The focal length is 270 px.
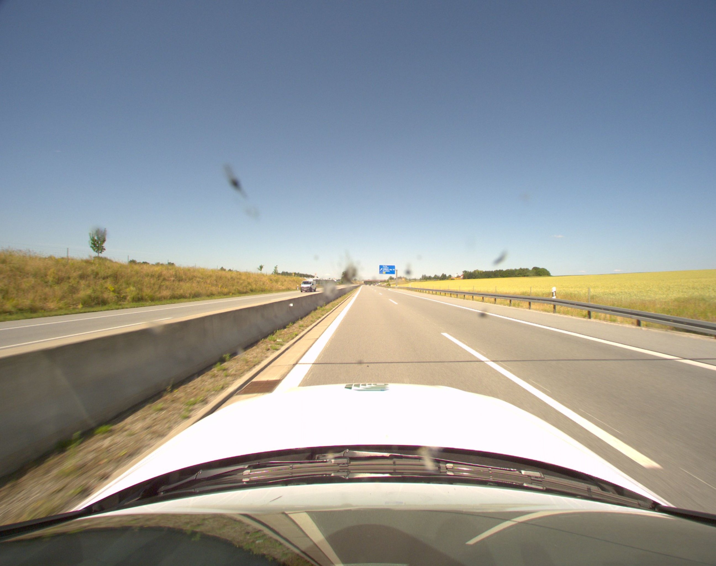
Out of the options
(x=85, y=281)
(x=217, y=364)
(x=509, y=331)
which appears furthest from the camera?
(x=85, y=281)

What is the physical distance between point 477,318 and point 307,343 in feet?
24.6

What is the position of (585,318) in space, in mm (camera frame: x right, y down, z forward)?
(9251, 1504, 11134)

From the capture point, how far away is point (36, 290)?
1593cm

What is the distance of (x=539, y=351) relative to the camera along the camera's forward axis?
19.1 ft

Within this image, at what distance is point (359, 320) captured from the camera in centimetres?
1128

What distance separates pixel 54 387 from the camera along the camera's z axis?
2580 mm

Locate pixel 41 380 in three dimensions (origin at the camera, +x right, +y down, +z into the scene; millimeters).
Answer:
(-2948, 898, 2458)

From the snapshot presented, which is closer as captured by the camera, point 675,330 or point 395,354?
point 395,354

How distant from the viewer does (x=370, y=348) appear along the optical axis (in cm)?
630

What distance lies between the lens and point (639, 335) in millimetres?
7334

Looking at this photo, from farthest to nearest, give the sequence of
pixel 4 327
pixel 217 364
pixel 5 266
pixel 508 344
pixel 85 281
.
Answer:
pixel 85 281 > pixel 5 266 > pixel 4 327 > pixel 508 344 > pixel 217 364

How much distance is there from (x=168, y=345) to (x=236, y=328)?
2.11 m

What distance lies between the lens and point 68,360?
270cm

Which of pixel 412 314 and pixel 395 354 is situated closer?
pixel 395 354

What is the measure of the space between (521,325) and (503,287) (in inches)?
1993

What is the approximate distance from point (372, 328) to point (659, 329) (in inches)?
352

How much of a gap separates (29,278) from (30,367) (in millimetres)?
23004

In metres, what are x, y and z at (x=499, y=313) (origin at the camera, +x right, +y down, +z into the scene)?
(6.64, 1.54, 13.01)

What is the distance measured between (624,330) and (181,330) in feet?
38.0

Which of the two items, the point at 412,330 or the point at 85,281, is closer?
the point at 412,330

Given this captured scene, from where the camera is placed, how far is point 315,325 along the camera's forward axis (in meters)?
10.2

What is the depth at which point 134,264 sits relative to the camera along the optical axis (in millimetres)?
30833
